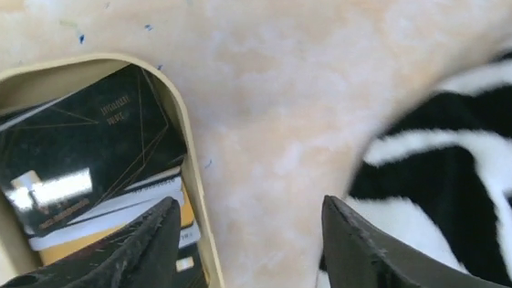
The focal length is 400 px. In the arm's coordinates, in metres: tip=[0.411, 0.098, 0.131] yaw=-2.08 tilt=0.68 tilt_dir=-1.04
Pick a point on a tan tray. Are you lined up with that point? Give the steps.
Tan tray: pixel (26, 86)
Where the gripper would land if it went straight down: (187, 136)
Gap right in the picture ≈ -0.082 m
Gap up in the picture ≈ 0.037 m
Picture right, in the arm's axes = (cos(yaw), sin(yaw)) = (cos(-2.08), sin(-2.08)) = (-0.487, -0.873)
Picture up, in the arm's axes = (-sin(yaw), cos(yaw)) = (0.873, -0.487)
Move = gap right × picture right + gap up × picture up = -0.082 × (-0.487, -0.873) + 0.037 × (0.873, -0.487) = (0.072, 0.054) m
New position = tip + move = (0.411, 0.098) + (0.072, 0.054) = (0.483, 0.152) m
Length of the move = √(0.072² + 0.054²) = 0.090 m
Lined up (within 0.02 m)? 0.090 ≥ 0.02, so no
